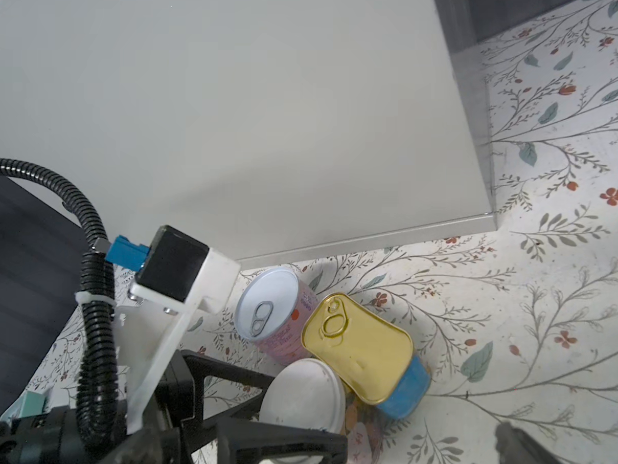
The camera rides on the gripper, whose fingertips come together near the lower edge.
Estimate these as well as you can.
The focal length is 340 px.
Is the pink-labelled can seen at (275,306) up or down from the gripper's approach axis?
Down
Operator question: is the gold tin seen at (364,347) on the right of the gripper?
Yes
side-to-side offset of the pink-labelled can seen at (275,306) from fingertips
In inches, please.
1.9 in left
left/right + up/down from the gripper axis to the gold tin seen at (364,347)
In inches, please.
1.1 in right, 3.6 in down
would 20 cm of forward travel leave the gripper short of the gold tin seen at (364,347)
No
